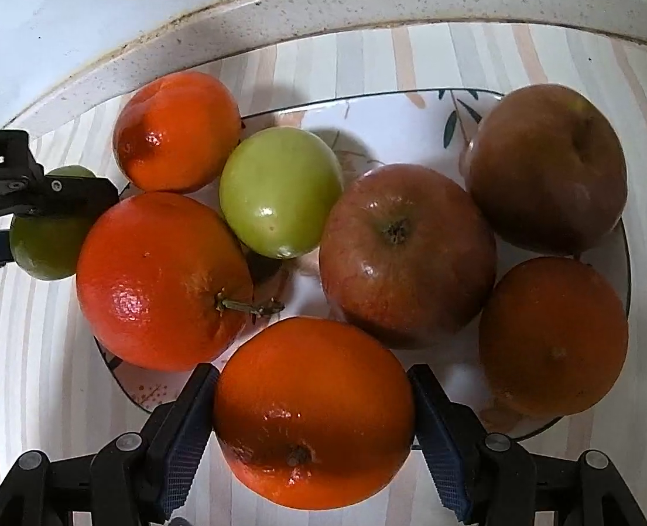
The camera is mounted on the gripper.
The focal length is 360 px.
**Question:** For the point at 606,232 and the point at 298,109, which is farther from the camera? Format: JSON
**Answer:** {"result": "point at 298,109"}

**Question:** Give me the depth of the point at 314,23. Give it in meters. Format: JSON
**Answer:** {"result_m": 0.217}

**Question:** Which one is less deep in the scene, the point at 513,40 or the point at 469,294? Format: JSON
**Answer:** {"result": "point at 469,294"}

